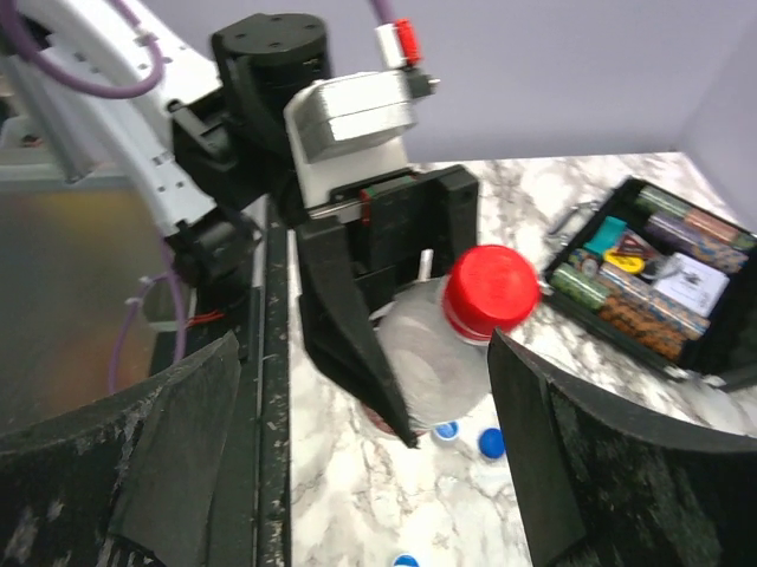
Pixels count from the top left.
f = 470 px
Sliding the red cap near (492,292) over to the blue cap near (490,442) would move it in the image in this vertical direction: down.
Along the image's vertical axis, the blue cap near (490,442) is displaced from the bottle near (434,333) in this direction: down.
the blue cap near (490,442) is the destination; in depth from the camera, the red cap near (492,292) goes farther
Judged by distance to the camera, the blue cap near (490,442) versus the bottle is farther.
